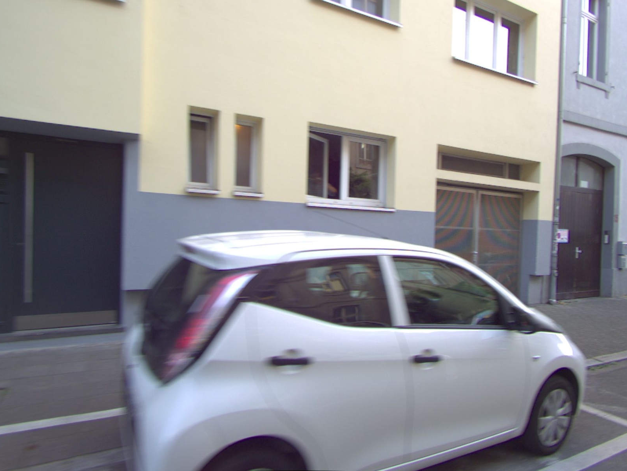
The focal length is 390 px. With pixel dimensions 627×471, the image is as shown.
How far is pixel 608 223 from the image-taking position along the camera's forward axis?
1020 cm

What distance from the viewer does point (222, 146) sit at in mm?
5066

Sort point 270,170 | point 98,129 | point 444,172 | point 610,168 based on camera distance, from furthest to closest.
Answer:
point 610,168 > point 444,172 > point 270,170 > point 98,129

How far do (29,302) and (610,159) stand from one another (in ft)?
41.4

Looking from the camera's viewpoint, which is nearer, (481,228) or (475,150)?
(475,150)

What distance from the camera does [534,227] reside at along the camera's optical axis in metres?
8.34

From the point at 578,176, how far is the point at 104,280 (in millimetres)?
11414

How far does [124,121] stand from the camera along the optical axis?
14.1ft

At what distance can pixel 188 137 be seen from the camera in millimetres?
5224

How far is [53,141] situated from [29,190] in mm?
598

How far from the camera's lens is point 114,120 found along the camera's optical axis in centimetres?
425

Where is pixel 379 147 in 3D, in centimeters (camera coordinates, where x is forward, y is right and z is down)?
(675, 113, -146)

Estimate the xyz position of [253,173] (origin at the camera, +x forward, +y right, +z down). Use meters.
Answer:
(5.52, -0.87, -0.86)

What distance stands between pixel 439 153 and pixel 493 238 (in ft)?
7.13

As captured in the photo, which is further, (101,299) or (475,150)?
(475,150)

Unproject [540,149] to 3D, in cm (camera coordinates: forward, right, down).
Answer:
(834, 477, -175)

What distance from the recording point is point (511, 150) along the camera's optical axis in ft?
26.0

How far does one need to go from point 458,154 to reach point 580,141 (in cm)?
389

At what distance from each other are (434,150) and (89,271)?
237 inches

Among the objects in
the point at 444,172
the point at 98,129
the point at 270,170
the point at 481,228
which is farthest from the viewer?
the point at 481,228

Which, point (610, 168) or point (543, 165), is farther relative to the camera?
point (610, 168)

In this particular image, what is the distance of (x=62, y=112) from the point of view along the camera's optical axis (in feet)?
13.1

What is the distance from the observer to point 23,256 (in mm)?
4223
